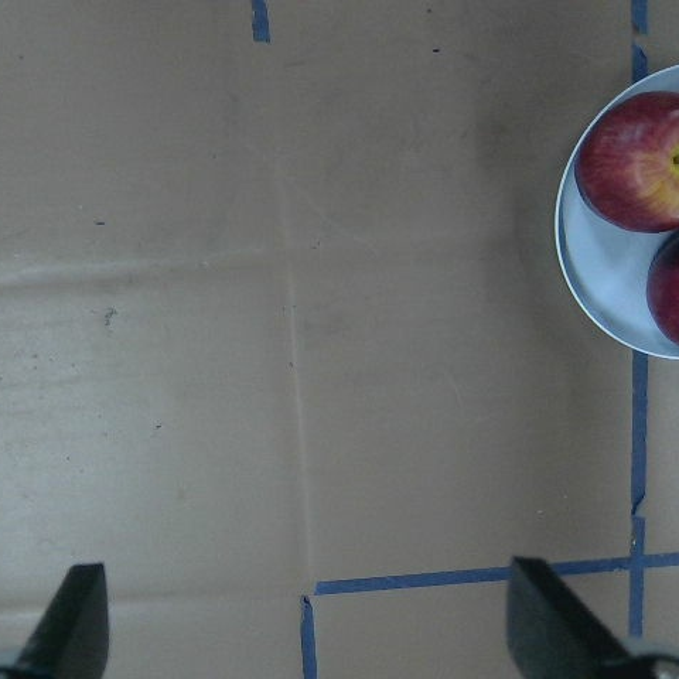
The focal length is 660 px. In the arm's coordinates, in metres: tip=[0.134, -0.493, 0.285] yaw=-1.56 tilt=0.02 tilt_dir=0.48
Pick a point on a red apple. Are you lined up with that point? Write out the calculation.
Red apple: pixel (640, 166)
Spot straight below the gripper: (277, 383)
Offset right in the picture ≈ 0.198 m
Offset up in the picture ≈ 0.128 m
Picture right, in the arm's axes = (cos(yaw), sin(yaw)) = (cos(-1.56), sin(-1.56)) = (0.011, -1.000)
Picture up, in the arm's axes = (-sin(yaw), cos(yaw)) = (1.000, 0.011)
Move = offset right × picture right + offset up × picture up = 0.198 × (0.011, -1.000) + 0.128 × (1.000, 0.011) = (0.130, -0.197) m
Goal = tip + move = (0.134, -0.493) + (0.130, -0.197) = (0.264, -0.690) m
Length of the move = √(0.130² + (-0.197)²) = 0.236 m
Lined up (within 0.02 m)? 0.236 ≥ 0.02, so no
